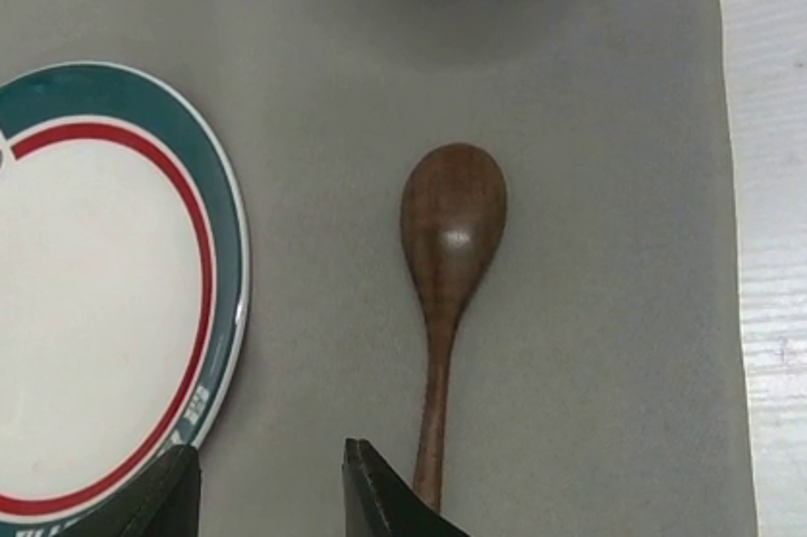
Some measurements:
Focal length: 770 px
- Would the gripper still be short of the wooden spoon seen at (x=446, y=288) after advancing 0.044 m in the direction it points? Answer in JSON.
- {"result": true}
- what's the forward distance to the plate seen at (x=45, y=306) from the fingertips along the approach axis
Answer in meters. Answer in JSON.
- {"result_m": 0.135}
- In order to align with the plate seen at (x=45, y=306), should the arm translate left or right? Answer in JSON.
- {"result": "left"}
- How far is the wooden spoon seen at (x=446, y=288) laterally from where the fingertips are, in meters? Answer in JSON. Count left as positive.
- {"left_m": -0.051}
